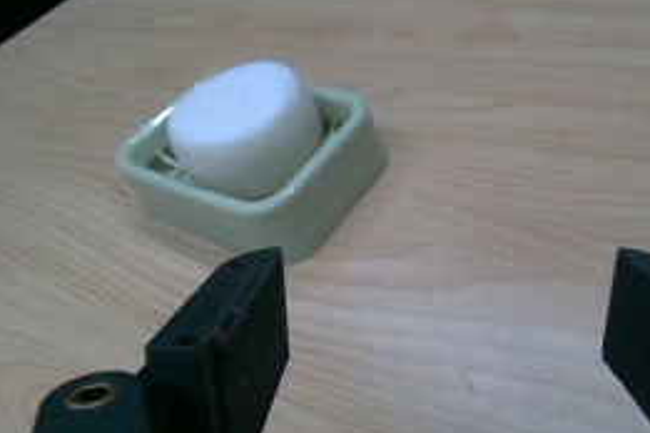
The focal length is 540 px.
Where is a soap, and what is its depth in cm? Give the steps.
Pixel: (247, 125)
Opposite edges: (189, 173), (304, 86)
Size in the image = √((304 − 189)² + (173 − 86)²) = 144 px
Physical size ≈ 6.2 cm
Depth = focal length × physical size ÷ size in the image = 540 × 6.2 ÷ 144 = 23.2 cm
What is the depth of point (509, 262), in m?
0.212
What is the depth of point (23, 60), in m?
0.475
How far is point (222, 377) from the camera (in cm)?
7.3
